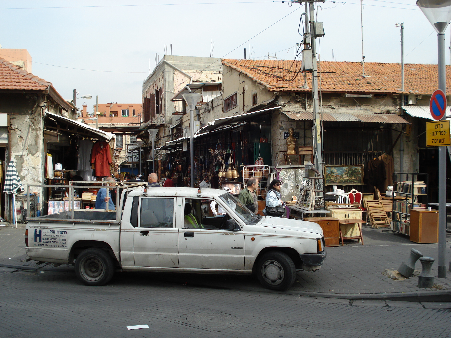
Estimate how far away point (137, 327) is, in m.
4.35
